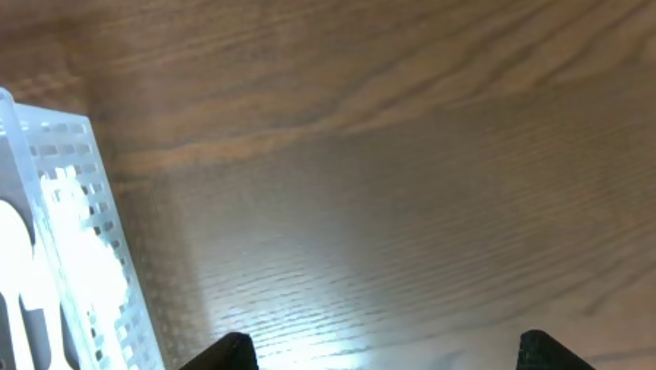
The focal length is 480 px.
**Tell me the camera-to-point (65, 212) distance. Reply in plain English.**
I'd estimate 29.3 cm.

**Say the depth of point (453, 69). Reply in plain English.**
It's about 33.2 cm away.

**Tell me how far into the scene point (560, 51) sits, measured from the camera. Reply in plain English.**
The depth is 32.5 cm.

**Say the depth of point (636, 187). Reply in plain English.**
I'd estimate 33.1 cm.

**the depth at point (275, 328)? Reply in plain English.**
Its depth is about 35.9 cm.

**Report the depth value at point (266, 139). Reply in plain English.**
Its depth is about 34.6 cm.

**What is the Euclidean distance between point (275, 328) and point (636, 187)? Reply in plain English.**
It's about 29.0 cm.

